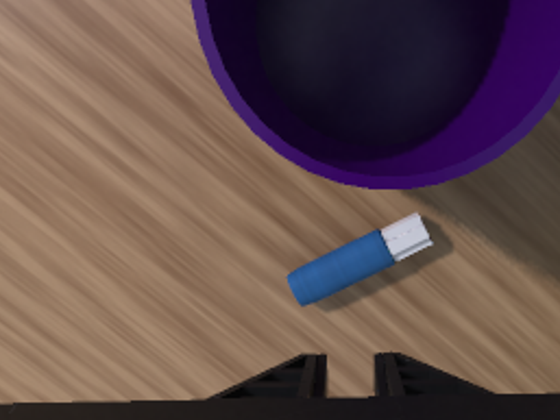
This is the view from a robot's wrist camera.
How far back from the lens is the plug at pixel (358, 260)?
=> Approx. 22.0 cm
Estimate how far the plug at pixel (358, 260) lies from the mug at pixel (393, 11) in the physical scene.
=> Approx. 8.5 cm
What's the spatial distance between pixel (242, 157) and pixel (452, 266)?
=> Approx. 8.7 cm
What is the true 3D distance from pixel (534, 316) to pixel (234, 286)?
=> Approx. 11.6 cm
